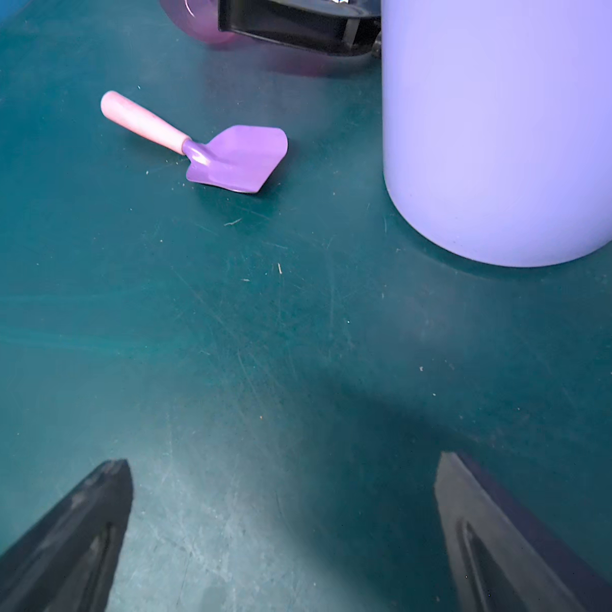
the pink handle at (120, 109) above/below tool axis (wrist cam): up by 3.5 inches
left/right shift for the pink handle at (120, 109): left by 5.9 inches
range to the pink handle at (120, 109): 12.9 inches
